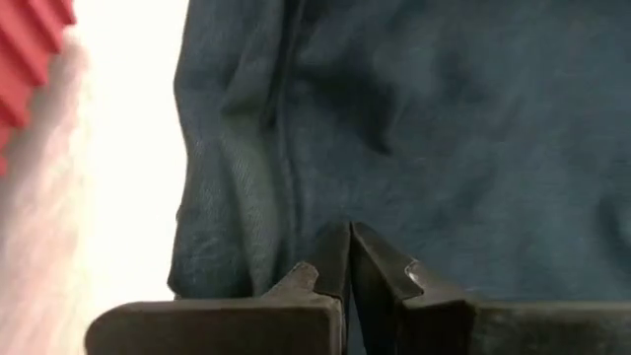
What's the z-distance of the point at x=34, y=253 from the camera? approximately 16.2 cm
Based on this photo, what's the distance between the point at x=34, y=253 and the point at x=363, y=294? approximately 17.7 cm
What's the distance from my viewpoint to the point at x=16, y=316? approximately 14.6 cm
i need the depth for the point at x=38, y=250 approximately 16.3 cm
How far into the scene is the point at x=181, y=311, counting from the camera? approximately 3.5 cm
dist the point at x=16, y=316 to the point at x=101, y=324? approximately 16.5 cm
